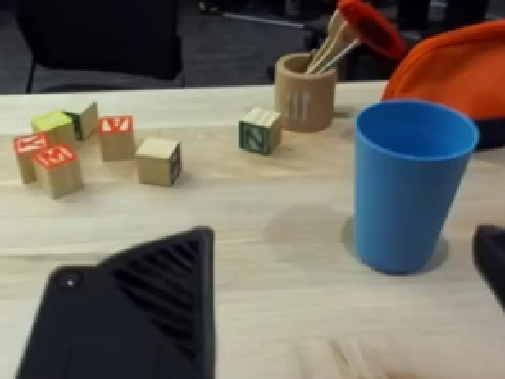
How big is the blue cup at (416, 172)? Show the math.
Actual span ≈ 11.6 cm
Edge pixels: (416, 100), (416, 269)
Apparent span = 269 - 100 = 169 px
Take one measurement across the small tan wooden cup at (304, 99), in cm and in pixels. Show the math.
Actual span ≈ 8.1 cm
Edge pixels: (302, 132), (307, 53)
Apparent span = √((307 - 302)² + (132 - 53)²) = 79 px
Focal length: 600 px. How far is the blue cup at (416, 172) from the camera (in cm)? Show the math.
Distance from the camera = focal length × actual span / apparent span = 600 × 11.6 / 169 = 41.2 cm
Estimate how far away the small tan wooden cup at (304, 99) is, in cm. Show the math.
Distance from the camera = focal length × actual span / apparent span = 600 × 8.1 / 79 = 61.5 cm
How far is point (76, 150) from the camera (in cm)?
56.8
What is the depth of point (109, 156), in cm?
54.7
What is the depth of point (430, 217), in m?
0.384
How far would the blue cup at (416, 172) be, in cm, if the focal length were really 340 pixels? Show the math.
Distance from the camera = focal length × actual span / apparent span = 340 × 11.6 / 169 = 23.3 cm
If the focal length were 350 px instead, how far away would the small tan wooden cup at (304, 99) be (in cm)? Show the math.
Distance from the camera = focal length × actual span / apparent span = 350 × 8.1 / 79 = 35.9 cm
